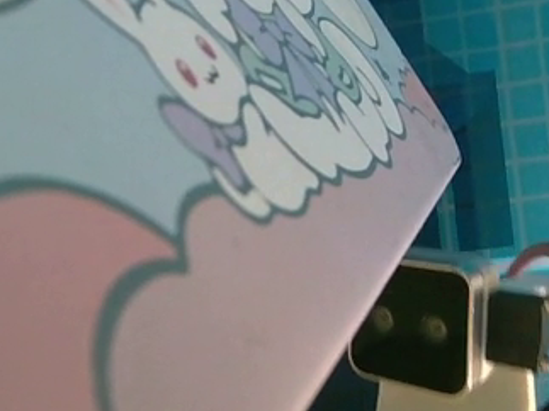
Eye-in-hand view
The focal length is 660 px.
Question: Is it more than 4 cm from the camera to pixel (116, 275)?
Answer: yep

Question: Is it more than 10 cm from the camera to pixel (68, 75)?
Answer: nope

Question: Is it more than 100 cm from the camera to pixel (468, 197)?
Answer: nope

Question: Is it more than 3 cm from the camera to pixel (186, 352)?
Answer: yep

